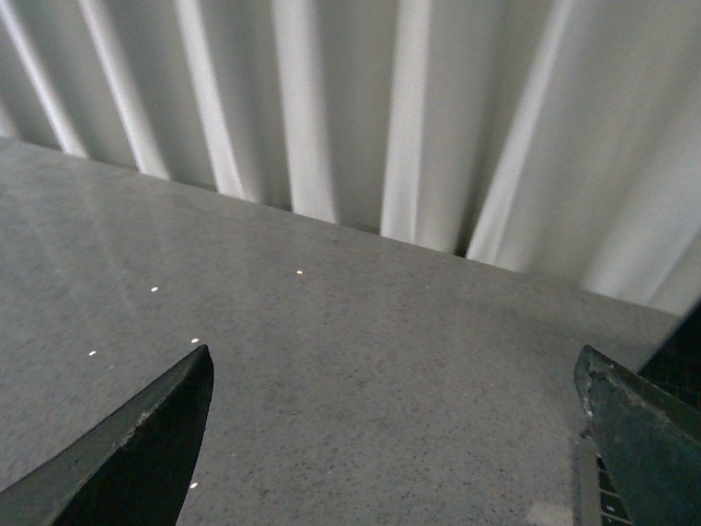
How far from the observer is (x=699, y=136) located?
41.4cm

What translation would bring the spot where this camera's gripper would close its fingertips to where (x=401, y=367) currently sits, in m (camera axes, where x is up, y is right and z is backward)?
(-0.080, 0.045, -0.355)

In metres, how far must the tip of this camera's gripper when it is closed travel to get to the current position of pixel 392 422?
0.328

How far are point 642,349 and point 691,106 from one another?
25.7 centimetres

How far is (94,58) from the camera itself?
672 mm

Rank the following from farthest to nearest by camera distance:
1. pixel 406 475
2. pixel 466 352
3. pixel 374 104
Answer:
pixel 374 104 > pixel 466 352 > pixel 406 475

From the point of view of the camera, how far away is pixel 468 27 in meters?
0.422

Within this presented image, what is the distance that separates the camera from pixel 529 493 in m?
0.358

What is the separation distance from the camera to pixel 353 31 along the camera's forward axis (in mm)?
491

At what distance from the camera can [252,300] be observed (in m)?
0.526

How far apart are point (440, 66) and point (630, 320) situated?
37.3 cm

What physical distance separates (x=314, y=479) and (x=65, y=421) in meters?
0.235

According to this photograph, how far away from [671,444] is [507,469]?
1.125 feet

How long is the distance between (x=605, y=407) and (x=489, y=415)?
354 mm

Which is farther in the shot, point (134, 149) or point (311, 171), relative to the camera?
point (134, 149)

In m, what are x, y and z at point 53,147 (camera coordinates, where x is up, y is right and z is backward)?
(0.241, -0.583, -0.850)

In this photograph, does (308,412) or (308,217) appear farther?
(308,217)

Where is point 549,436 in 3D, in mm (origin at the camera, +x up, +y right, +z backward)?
(-153, 184, -400)

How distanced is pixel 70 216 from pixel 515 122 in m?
0.637

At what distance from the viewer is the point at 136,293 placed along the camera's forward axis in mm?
530

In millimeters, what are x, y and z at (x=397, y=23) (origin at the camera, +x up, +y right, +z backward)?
(257, 49, -453)

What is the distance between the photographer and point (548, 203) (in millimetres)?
516

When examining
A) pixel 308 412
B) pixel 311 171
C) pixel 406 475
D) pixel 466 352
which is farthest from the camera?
pixel 311 171

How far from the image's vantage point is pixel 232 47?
55.6 cm

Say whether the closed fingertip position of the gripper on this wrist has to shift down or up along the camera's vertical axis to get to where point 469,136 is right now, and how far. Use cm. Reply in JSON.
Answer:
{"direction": "up", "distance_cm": 17.5}

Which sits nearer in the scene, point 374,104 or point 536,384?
point 536,384

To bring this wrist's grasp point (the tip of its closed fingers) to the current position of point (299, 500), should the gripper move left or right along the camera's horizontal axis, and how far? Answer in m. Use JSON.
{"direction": "left", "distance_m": 0.049}
